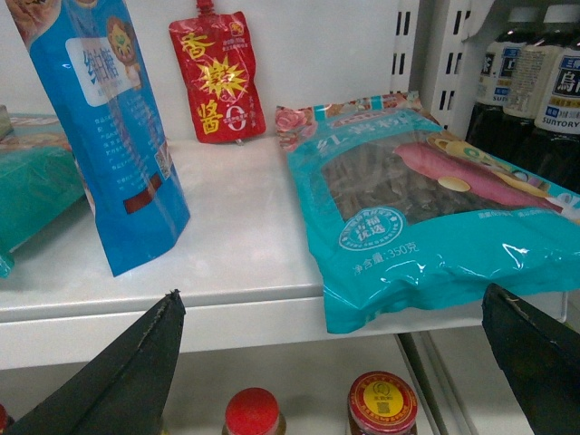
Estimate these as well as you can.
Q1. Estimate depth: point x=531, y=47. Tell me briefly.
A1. Seen from the camera, point x=531, y=47 lies at a depth of 0.387 m.

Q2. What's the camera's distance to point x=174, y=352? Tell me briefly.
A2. Relative to the camera, point x=174, y=352 sits at a depth of 0.092 m.

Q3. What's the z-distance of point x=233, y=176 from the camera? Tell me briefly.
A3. The distance from the camera to point x=233, y=176 is 0.389 m.

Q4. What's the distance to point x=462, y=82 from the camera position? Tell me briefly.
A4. Along the camera's viewing axis, point x=462, y=82 is 0.508 m out.

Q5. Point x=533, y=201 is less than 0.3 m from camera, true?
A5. yes

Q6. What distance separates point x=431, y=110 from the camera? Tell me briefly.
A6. The z-distance from the camera to point x=431, y=110 is 0.532 m.

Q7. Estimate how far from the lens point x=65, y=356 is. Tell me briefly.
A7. From the viewpoint of this photo, point x=65, y=356 is 0.225 m away.

